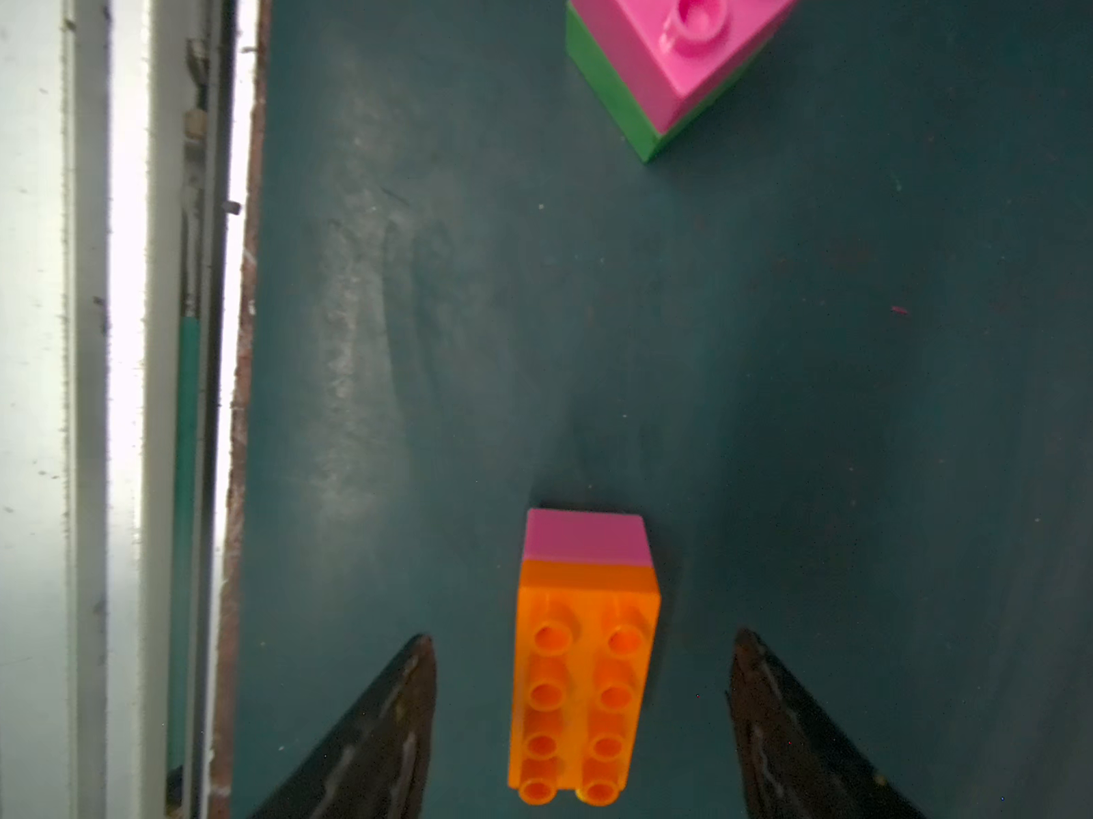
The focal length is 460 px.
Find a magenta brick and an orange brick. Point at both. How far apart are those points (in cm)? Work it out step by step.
Magenta brick: at (600, 538), depth ≈ 12.3 cm
Orange brick: at (587, 609), depth ≈ 10.5 cm
Offset across the image ≈ 1.1 cm
Depth offset = 12.3 - 10.5 = 1.8 cm
Distance = sqrt(offset across the image^2 + depth offset^2) = sqrt(1.1^2 + 1.8^2) = 2.1 cm
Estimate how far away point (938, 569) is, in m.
0.147
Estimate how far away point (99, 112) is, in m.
0.112
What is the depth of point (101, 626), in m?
0.135
